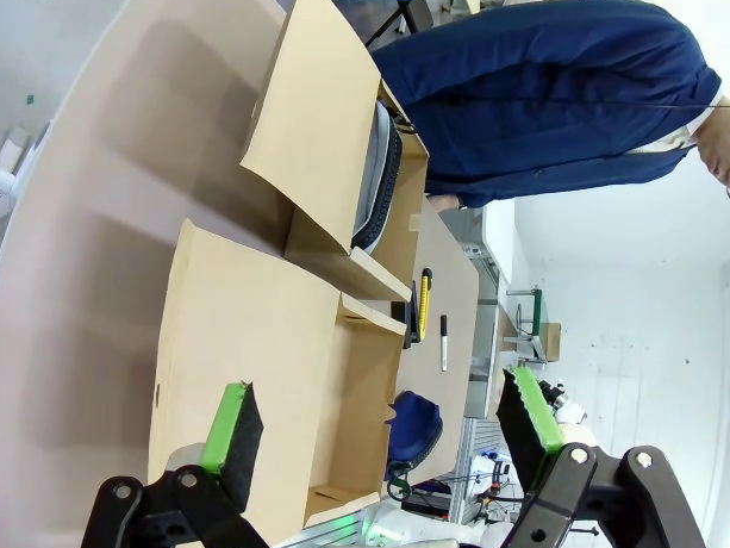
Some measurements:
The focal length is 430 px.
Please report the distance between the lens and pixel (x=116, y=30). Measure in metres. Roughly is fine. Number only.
0.27
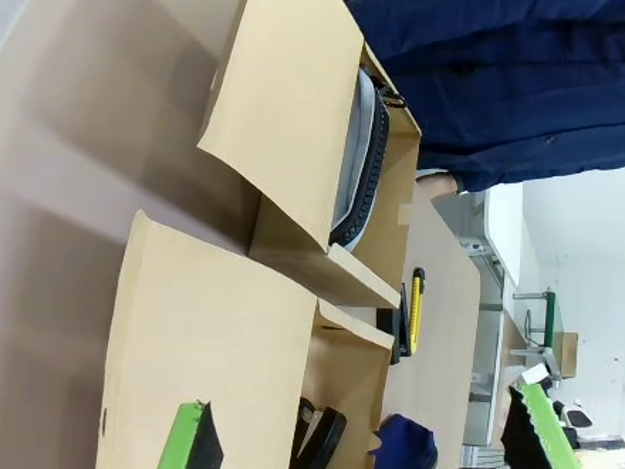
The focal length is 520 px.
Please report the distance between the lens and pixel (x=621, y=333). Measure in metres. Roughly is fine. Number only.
3.13
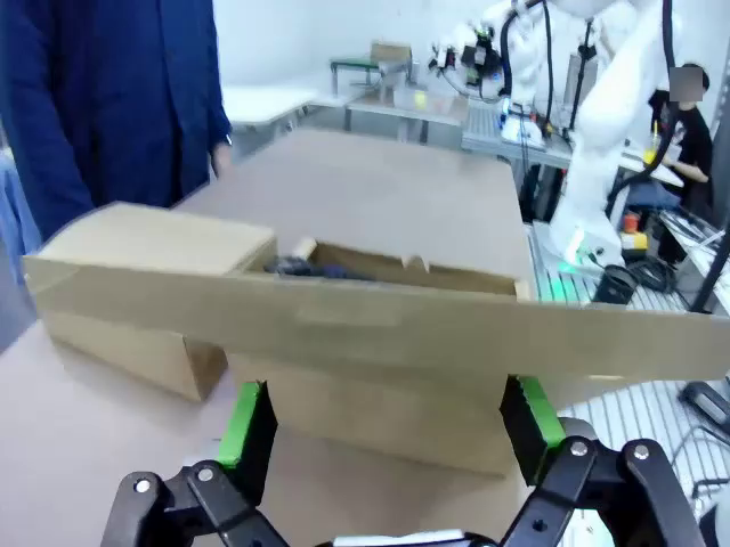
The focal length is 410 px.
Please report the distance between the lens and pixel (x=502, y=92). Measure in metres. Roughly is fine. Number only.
0.87
